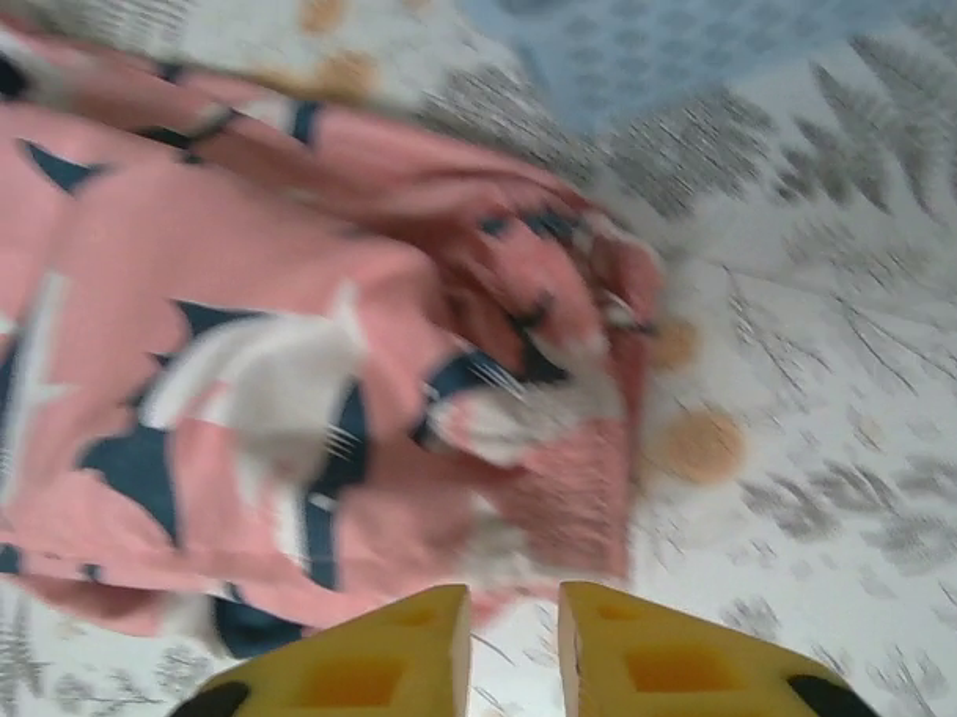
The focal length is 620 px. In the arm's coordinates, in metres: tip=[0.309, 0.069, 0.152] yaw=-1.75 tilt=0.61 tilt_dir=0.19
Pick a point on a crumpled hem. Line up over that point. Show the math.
Crumpled hem: pixel (583, 393)
Going straight down, the gripper lands at: (580, 541)
Offset right in the image ≈ 0.000 m
Offset up in the image ≈ 0.041 m
Image right, in the arm's axes = (cos(yaw), sin(yaw)) = (cos(-1.75), sin(-1.75)) = (-0.178, -0.984)
Image up, in the arm's axes = (-sin(yaw), cos(yaw)) = (0.984, -0.178)
Move = offset right * image right + offset up * image up = 0.000 * (-0.178, -0.984) + 0.041 * (0.984, -0.178) = (0.040, -0.007) m
New position = tip + move = (0.309, 0.069) + (0.040, -0.007) = (0.349, 0.062) m
Length of the move = sqrt(0.040^2 + (-0.007)^2) = 0.041 m
Lined up to begin with (within 0.02 m)? 0.041 >= 0.02, so no
